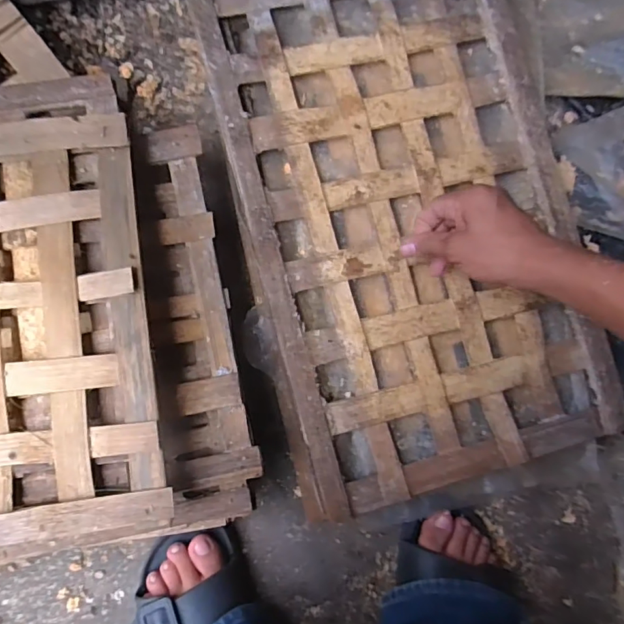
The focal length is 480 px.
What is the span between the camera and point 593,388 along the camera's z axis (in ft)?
1.712

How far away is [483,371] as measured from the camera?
510 millimetres

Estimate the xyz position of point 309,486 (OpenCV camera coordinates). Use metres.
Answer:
(-0.003, 0.177, 0.477)

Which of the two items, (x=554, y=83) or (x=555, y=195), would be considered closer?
(x=555, y=195)

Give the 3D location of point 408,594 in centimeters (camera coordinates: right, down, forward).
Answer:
(9.6, 28.6, 47.6)

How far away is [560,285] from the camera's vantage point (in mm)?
356

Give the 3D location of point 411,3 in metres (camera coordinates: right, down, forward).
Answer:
(0.107, -0.335, 0.562)

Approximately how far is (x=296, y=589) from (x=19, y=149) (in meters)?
0.506

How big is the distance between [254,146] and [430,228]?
0.637ft

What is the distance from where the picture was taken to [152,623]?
43.0 cm

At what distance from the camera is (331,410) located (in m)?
0.477

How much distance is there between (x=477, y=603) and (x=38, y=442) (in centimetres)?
42.8

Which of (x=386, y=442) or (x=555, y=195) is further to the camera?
(x=555, y=195)

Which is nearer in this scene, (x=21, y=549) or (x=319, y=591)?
(x=21, y=549)

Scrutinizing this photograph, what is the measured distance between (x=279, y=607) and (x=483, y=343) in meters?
0.349

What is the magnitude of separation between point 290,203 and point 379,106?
145 mm

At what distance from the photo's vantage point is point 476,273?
0.414 metres

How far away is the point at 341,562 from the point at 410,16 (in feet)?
1.974

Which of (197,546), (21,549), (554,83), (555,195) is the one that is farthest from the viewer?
(554,83)

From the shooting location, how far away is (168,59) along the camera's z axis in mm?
566

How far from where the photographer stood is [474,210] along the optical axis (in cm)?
41.9

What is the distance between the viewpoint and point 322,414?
470 millimetres

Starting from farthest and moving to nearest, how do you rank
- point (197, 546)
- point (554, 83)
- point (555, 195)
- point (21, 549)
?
point (554, 83) > point (555, 195) > point (197, 546) > point (21, 549)
